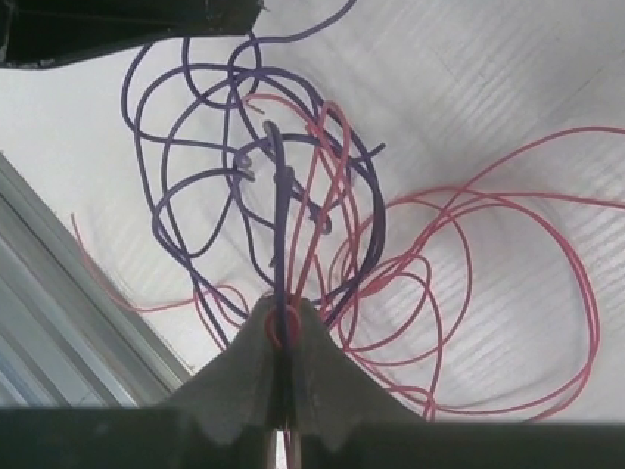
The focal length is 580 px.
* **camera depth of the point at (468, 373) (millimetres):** 224
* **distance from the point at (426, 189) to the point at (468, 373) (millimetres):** 73
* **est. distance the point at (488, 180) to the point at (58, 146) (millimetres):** 196
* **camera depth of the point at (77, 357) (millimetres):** 293
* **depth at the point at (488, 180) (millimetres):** 207
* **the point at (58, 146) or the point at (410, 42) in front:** point at (410, 42)
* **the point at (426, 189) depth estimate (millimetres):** 215
